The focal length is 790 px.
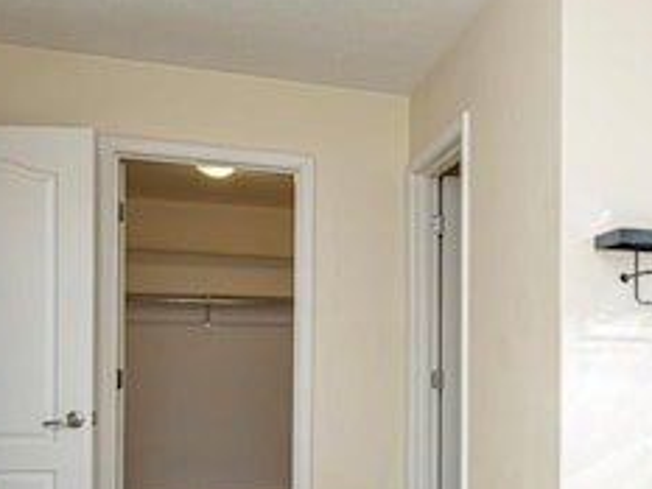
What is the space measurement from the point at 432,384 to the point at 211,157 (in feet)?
4.51

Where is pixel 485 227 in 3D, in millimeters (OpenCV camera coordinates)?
(565, -56, 2738)

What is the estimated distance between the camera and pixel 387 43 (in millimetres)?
3267

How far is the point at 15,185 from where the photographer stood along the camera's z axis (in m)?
3.40

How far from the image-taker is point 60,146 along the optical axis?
3412 millimetres

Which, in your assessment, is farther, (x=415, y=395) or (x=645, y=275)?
(x=415, y=395)

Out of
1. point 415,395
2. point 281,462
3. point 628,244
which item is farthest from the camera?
point 281,462

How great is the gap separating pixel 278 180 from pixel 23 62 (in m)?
2.03

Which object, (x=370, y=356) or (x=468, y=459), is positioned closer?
(x=468, y=459)

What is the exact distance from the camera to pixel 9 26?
3469 mm

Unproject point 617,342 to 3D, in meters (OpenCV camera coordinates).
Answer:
(0.82, 0.27, 2.11)

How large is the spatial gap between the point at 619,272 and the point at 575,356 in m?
0.27

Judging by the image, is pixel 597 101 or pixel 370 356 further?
pixel 370 356

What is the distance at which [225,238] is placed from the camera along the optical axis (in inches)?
246

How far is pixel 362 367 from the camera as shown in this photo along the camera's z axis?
144 inches

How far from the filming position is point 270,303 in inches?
259

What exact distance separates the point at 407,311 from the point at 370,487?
83 cm

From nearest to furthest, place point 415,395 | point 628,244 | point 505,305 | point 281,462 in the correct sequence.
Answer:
point 628,244 → point 505,305 → point 415,395 → point 281,462

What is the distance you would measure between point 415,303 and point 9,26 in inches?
74.1

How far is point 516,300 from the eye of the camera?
2.43 meters

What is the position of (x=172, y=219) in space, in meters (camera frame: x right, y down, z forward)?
(-1.04, -0.14, 6.24)

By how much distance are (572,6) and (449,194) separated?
154cm

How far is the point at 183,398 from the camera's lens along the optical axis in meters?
6.48
